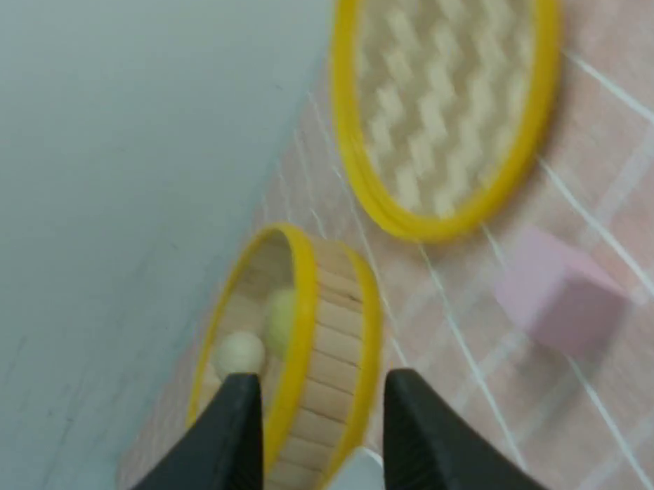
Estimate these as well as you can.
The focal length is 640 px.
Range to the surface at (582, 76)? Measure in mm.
roughly 331 mm
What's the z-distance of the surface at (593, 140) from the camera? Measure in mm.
roughly 314 mm
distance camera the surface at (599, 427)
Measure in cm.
roughly 26.9 cm
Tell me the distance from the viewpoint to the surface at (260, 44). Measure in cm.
roughly 73.7 cm
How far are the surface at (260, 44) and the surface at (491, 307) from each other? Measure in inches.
roughly 19.6 in
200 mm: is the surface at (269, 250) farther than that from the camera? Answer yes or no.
yes
